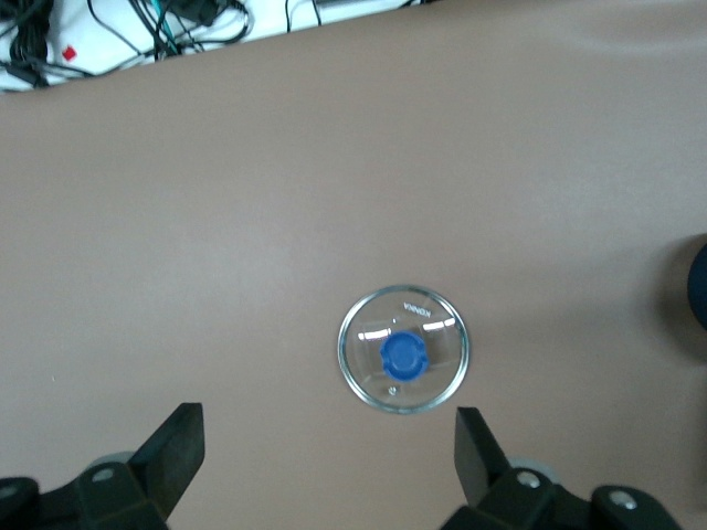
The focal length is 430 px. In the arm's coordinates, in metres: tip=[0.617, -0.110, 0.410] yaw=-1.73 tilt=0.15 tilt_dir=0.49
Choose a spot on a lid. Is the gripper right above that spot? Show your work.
Lid: at (403, 339)
Where the gripper would land: (378, 324)
Gap right in the picture ≈ 0.032 m
Gap up in the picture ≈ -0.013 m
Picture right, in the arm's axes = (cos(yaw), sin(yaw)) = (cos(-1.73), sin(-1.73)) = (-0.159, -0.987)
Picture up, in the arm's axes = (-sin(yaw), cos(yaw)) = (0.987, -0.159)
Move = gap right × picture right + gap up × picture up = 0.032 × (-0.159, -0.987) + (-0.013) × (0.987, -0.159) = (-0.018, -0.030) m
New position = tip + move = (0.617, -0.110) + (-0.018, -0.030) = (0.599, -0.140) m
Distance to move = √((-0.018)² + (-0.030)²) = 0.035 m
Lined up (within 0.02 m)? 0.035 ≥ 0.02, so no
